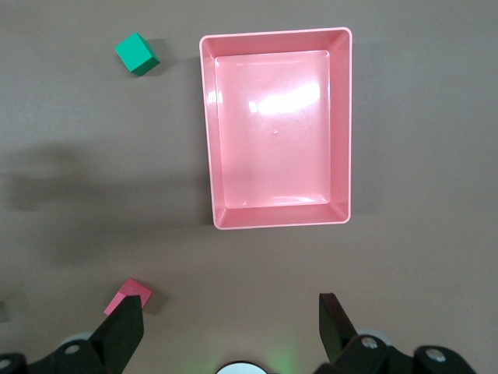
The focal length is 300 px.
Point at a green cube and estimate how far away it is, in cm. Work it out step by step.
Position in the image: (138, 58)
Edge pixels: (125, 63), (149, 46)
Size in pixels = √((149 − 125)² + (63 − 46)²) = 29 px
Physical size ≈ 5.3 cm
Depth = focal length × physical size ÷ size in pixels = 300 × 5.3 ÷ 29 = 54.8 cm
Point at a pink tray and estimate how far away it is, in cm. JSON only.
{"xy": [277, 87], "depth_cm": 57.5}
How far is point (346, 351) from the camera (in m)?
0.10
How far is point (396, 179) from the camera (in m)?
0.61
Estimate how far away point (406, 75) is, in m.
0.57
